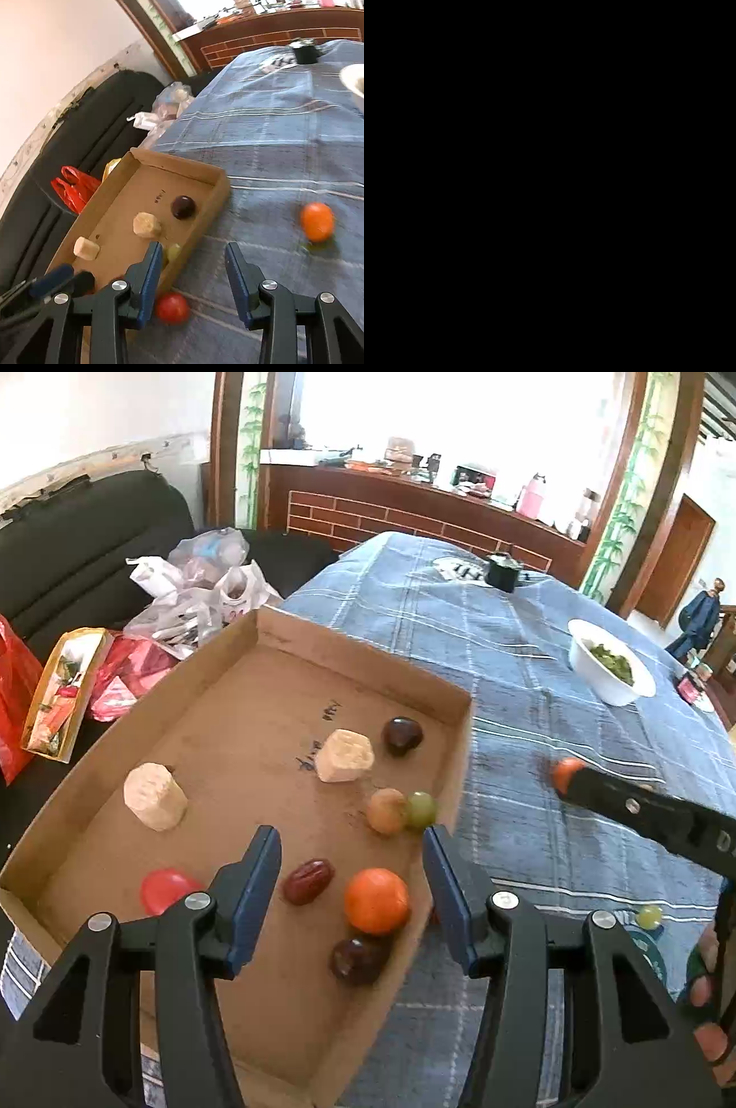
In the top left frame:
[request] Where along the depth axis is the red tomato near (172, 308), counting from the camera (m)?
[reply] 0.161 m
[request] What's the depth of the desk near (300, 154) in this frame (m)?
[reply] 0.217 m
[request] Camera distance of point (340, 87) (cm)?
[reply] 24.6 cm
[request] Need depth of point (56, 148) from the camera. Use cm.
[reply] 95.9 cm
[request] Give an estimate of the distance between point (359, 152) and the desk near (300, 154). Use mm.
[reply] 78 mm
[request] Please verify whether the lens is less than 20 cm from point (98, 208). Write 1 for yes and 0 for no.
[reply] 0
